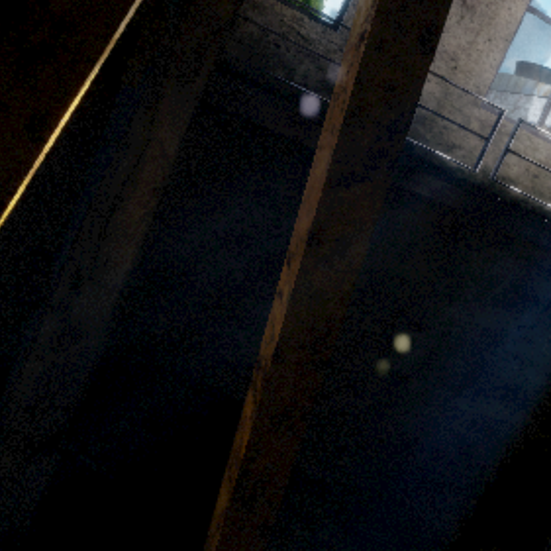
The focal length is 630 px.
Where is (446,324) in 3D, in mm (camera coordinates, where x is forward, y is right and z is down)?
(8262, 2327, 661)

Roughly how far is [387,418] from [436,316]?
5.21 feet

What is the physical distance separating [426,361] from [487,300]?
117 centimetres

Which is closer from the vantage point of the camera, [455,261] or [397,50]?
[397,50]

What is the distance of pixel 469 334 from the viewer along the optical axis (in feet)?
27.5

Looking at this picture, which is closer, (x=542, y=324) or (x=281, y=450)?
(x=281, y=450)

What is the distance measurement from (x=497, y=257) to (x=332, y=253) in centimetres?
556

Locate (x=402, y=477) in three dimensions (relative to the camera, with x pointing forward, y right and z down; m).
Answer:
(8.79, 1.83, 2.82)

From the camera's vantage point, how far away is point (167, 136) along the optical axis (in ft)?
12.8

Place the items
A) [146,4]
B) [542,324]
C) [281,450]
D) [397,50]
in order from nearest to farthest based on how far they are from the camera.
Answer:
[397,50] < [281,450] < [146,4] < [542,324]

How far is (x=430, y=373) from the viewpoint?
8483 mm

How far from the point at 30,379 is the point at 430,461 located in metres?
6.37

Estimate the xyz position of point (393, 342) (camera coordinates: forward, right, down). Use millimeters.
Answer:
(8192, 1585, 876)

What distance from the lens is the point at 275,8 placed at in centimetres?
660

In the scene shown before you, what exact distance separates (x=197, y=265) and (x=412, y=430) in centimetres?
387

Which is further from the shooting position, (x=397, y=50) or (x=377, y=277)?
(x=377, y=277)

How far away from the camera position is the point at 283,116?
4631 millimetres

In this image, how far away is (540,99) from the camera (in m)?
35.5

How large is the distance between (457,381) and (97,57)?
7.22 m

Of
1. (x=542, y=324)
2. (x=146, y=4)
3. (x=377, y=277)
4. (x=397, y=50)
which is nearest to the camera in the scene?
(x=397, y=50)

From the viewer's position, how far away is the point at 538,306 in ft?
27.7

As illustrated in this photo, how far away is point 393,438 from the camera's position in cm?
874

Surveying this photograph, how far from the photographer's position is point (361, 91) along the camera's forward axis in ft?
9.10
